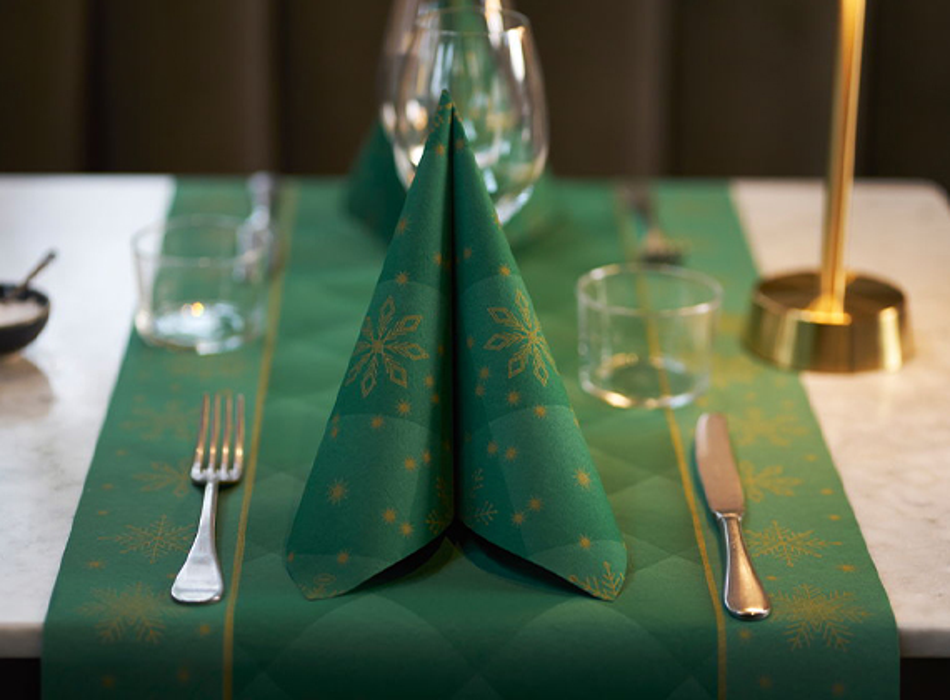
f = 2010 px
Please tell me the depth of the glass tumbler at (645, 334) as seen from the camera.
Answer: approx. 119.8 centimetres
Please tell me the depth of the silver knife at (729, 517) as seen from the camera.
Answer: approx. 98.6 centimetres
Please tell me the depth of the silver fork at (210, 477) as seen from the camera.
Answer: approx. 101.9 centimetres
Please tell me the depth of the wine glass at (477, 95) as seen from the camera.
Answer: approx. 112.9 centimetres
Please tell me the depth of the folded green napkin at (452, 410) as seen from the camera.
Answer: approx. 97.1 centimetres
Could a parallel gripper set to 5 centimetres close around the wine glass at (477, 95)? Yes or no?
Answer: no
